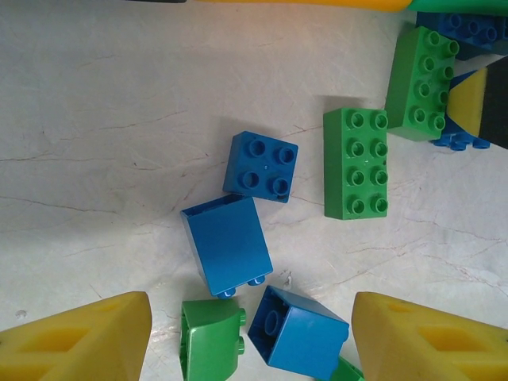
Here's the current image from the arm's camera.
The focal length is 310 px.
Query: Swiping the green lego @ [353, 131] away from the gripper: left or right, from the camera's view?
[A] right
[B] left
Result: [A]
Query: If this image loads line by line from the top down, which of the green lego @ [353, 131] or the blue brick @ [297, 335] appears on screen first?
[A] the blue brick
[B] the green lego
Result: [B]
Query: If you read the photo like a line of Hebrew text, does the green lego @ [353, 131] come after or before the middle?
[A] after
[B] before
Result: [B]
